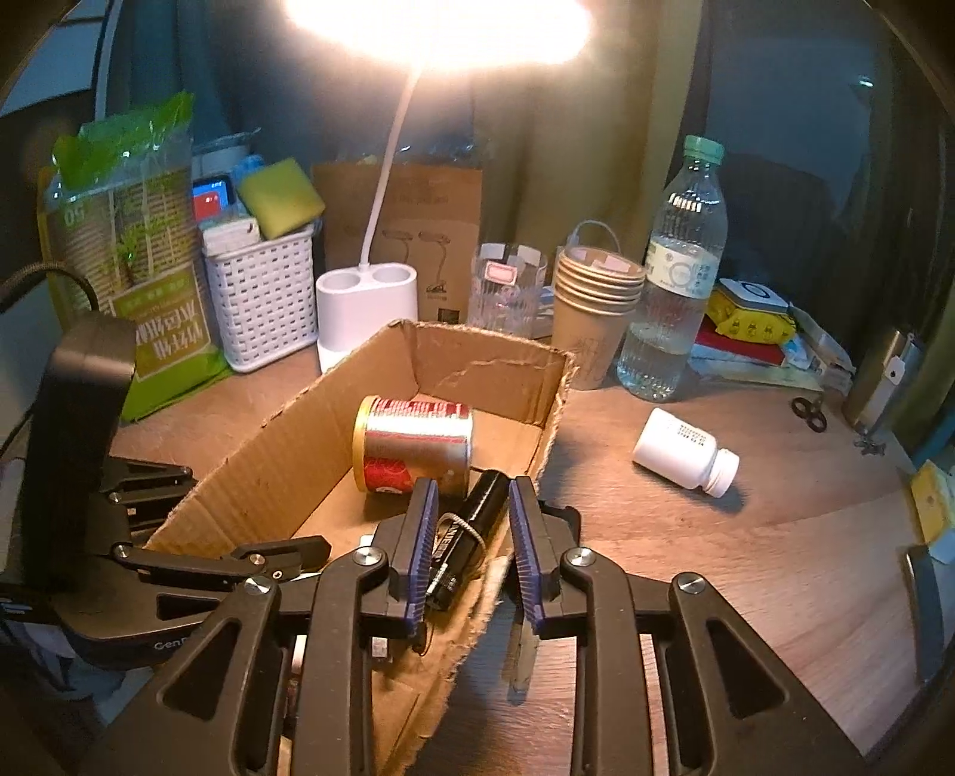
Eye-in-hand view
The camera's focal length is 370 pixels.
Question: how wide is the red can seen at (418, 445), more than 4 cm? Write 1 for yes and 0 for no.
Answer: 1

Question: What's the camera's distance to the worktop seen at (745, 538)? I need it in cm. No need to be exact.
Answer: Estimated at 19 cm.

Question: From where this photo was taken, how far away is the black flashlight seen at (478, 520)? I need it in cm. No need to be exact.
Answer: Roughly 18 cm from the viewpoint.

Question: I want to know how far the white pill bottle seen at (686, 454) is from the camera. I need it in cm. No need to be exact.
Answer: Estimated at 21 cm.

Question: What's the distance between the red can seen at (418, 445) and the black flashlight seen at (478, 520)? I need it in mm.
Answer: About 49 mm, straight-line.

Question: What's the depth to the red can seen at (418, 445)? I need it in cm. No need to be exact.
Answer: Roughly 18 cm from the viewpoint.

